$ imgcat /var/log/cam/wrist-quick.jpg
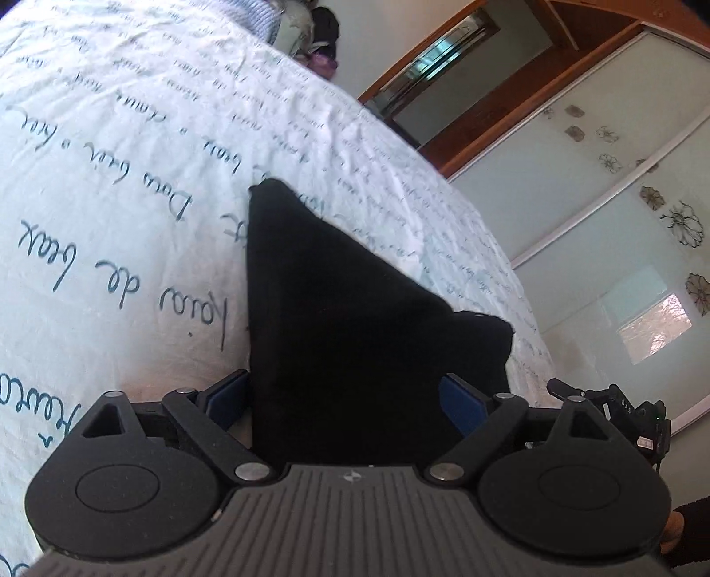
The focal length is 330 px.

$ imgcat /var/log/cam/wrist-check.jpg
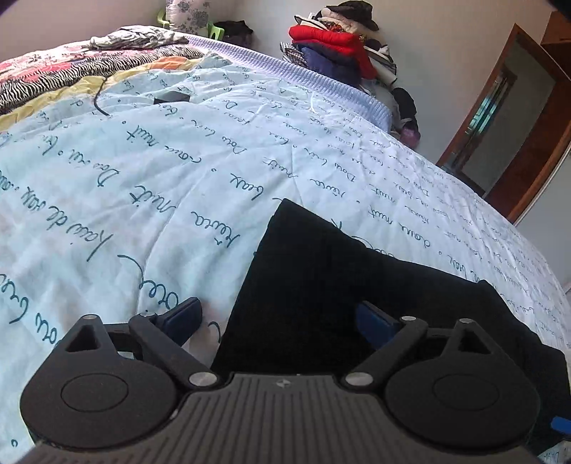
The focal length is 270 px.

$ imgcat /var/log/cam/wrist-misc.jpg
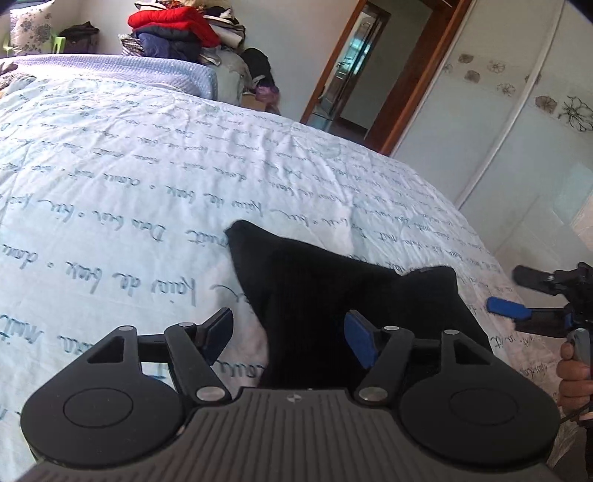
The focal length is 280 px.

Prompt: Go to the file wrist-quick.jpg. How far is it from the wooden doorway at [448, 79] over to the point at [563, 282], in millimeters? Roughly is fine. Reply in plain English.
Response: distance from the wooden doorway at [448, 79] to the point at [563, 282] is roughly 3648 millimeters

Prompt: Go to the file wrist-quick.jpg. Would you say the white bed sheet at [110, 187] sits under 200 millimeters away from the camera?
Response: yes

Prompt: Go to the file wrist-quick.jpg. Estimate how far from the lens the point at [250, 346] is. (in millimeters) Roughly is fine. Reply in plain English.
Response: The distance between the lens and the point at [250, 346] is 150 millimeters.

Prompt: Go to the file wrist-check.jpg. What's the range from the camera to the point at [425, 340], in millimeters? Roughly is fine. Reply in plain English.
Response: The estimated depth of the point at [425, 340] from the camera is 78 millimeters.

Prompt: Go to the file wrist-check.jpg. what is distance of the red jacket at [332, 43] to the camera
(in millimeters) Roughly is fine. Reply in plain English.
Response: The picture puts the red jacket at [332, 43] at a depth of 1467 millimeters.

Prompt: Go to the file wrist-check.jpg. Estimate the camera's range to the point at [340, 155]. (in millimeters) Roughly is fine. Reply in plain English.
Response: The camera depth at the point at [340, 155] is 383 millimeters.

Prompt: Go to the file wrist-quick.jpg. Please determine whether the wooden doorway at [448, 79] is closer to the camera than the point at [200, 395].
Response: no

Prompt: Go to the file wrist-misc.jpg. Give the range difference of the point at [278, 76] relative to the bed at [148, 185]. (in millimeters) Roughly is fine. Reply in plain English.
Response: The depth gap between the bed at [148, 185] and the farther point at [278, 76] is 1894 millimeters.

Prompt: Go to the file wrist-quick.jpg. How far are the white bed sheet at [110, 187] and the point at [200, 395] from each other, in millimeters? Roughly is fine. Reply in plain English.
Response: The vector from the white bed sheet at [110, 187] to the point at [200, 395] has a length of 118 millimeters.

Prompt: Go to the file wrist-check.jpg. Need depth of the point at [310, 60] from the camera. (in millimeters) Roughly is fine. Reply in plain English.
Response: The distance from the camera to the point at [310, 60] is 1533 millimeters.

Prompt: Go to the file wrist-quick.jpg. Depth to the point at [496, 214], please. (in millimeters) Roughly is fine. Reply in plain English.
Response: The picture puts the point at [496, 214] at a depth of 1265 millimeters.

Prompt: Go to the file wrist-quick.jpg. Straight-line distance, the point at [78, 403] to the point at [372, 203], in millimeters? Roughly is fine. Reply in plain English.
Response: The distance from the point at [78, 403] to the point at [372, 203] is 320 millimeters.

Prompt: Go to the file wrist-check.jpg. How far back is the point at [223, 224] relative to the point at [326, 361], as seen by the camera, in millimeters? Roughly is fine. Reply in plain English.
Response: The camera's distance to the point at [223, 224] is greater than its distance to the point at [326, 361] by 60 millimeters.

